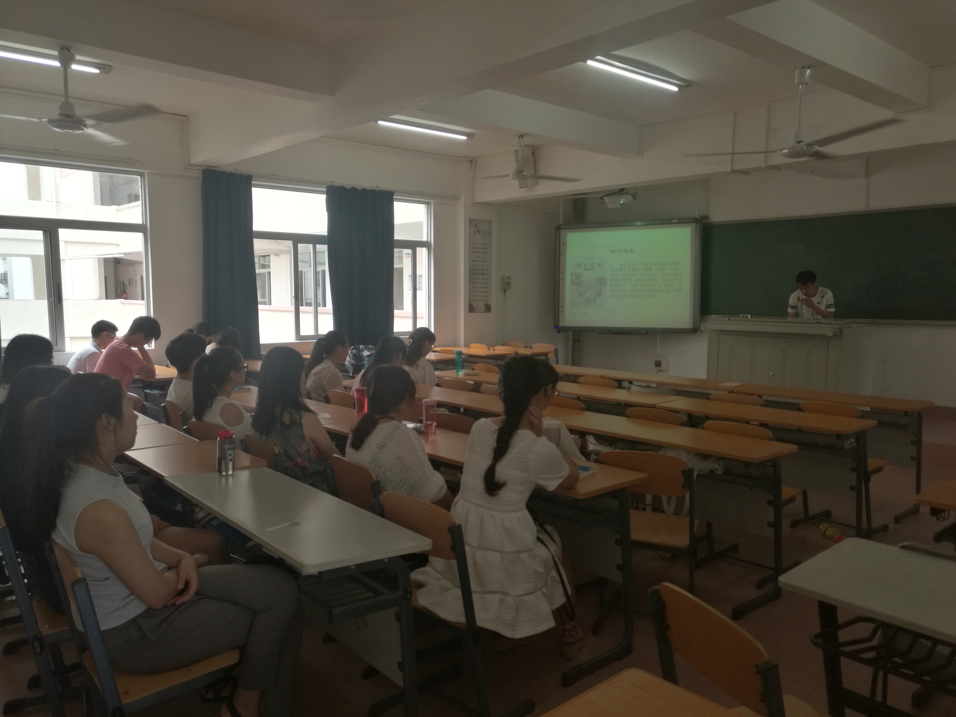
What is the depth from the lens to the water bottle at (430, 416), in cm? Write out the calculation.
Edges: (429, 398), (429, 433)
True span parallel to the image plane ≈ 18.6 cm
Span in pixels = 433 − 398 = 35 px
Focal length ≈ 750 px
Distance from the camera = focal length × true span / span in pixels = 750 × 18.6 / 35 = 398.6 cm
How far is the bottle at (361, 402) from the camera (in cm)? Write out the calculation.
Edges: (357, 386), (360, 418)
True span parallel to the image plane ≈ 18.1 cm
Span in pixels = √((360 − 357)² + (418 − 386)²) = 32 px
Distance from the camera = focal length × true span / span in pixels = 750 × 18.1 / 32 = 424.2 cm
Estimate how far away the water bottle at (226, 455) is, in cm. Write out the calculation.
Edges: (226, 429), (226, 475)
True span parallel to the image plane ≈ 18.5 cm
Span in pixels = 475 − 429 = 46 px
Distance from the camera = focal length × true span / span in pixels = 750 × 18.5 / 46 = 301.6 cm
